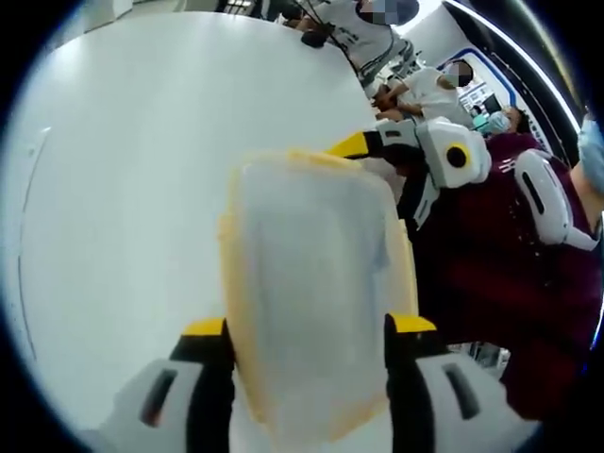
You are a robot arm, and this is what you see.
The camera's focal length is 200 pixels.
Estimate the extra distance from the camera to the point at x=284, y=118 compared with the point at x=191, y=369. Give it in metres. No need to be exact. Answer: 0.18 m
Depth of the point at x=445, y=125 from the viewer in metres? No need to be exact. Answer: 0.14 m
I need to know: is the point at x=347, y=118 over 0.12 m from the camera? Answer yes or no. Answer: yes
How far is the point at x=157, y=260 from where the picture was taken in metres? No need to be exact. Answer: 0.13 m
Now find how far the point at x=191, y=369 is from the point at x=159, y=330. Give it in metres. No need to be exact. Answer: 0.11 m
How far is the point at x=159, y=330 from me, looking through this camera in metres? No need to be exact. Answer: 0.11 m
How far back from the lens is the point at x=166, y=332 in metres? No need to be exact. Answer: 0.12 m
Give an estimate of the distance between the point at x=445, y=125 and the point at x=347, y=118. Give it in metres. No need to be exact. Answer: 0.20 m
